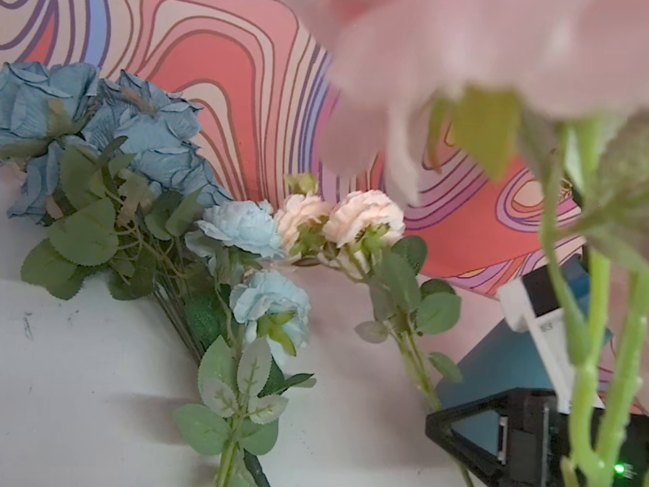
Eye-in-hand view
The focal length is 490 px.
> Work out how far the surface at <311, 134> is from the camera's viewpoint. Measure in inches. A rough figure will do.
24 in
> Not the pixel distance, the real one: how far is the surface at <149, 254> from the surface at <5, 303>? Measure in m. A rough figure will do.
0.09 m
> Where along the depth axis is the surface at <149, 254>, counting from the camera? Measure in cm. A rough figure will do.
40 cm
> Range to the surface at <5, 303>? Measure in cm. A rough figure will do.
36 cm
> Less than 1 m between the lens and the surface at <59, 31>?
yes
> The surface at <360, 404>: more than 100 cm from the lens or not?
no
